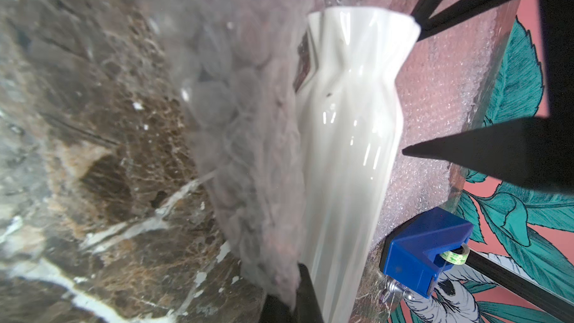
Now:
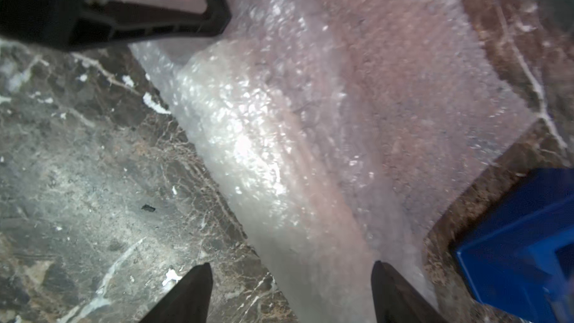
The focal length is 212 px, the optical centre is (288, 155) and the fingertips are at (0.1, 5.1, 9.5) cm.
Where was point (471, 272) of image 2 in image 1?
[392, 256]
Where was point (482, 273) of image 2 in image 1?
[400, 258]
